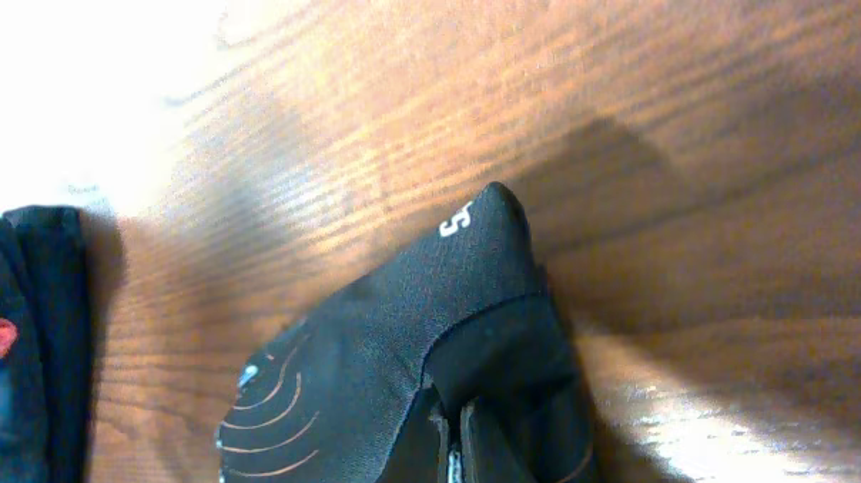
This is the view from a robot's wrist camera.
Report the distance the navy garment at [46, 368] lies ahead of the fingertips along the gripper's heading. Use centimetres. approximately 19.7 centimetres
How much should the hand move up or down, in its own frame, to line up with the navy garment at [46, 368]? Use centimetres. down by 14.4 centimetres
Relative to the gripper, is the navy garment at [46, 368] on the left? yes
